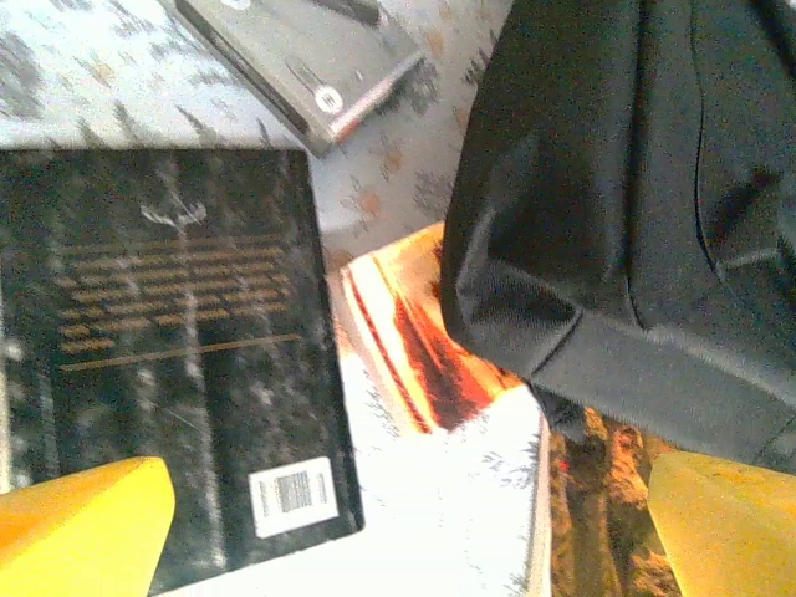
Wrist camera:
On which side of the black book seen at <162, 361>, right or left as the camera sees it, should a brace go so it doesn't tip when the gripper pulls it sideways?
right
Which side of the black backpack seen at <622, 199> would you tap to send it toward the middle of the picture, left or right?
right
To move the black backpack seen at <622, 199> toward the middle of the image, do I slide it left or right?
left
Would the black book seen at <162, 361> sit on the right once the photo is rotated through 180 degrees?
yes
